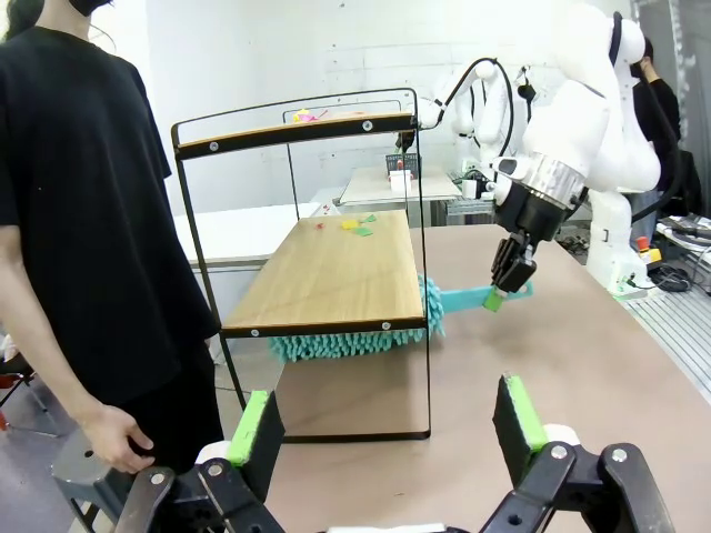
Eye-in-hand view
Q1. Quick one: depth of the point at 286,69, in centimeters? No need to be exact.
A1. 321cm

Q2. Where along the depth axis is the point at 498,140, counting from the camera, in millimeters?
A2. 1841mm

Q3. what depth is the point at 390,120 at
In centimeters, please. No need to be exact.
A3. 29cm

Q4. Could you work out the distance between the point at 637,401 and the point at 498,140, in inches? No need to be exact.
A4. 66in

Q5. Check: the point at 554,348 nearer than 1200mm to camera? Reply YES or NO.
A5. YES

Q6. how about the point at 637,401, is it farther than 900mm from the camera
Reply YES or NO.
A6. NO

